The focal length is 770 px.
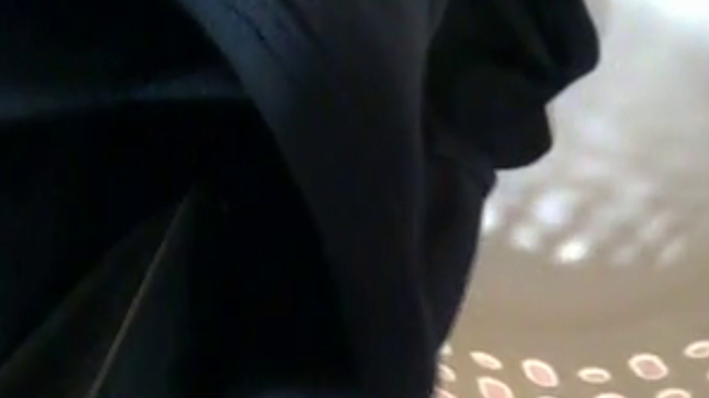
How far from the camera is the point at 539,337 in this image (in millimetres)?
419

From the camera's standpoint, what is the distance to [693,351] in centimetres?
37.5

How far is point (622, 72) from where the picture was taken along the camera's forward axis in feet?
1.427

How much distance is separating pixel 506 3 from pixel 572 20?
4.5 centimetres

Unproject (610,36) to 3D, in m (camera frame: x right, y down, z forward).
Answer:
(0.147, -0.093, 0.431)

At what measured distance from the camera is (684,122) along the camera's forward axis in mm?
439

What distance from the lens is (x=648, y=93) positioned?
437 millimetres

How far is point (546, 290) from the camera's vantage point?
45.4cm

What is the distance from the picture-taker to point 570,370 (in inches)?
15.05

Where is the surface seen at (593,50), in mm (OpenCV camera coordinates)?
(134, -82, 421)

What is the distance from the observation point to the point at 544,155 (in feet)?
1.424

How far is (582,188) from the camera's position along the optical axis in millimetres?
447

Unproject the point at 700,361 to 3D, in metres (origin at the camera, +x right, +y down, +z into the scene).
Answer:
(0.175, 0.082, 0.365)

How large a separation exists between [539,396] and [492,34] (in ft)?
0.607
